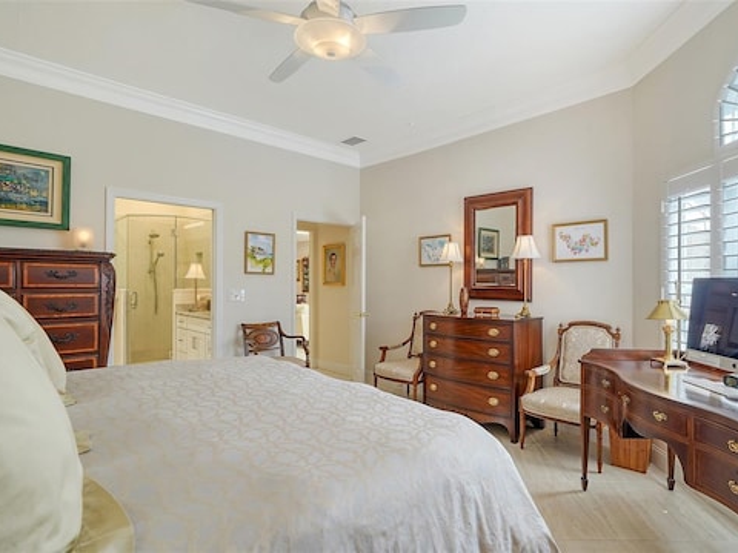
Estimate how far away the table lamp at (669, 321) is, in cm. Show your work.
Opposite edges: (664, 298), (667, 368)
Actual size ≈ 37.9 cm
Size in pixels = sqrt((667 - 664)^2 + (368 - 298)^2) = 70 px
Focal length ≈ 400 px
Depth = focal length * actual size / size in pixels = 400 * 37.9 / 70 = 216.6 cm
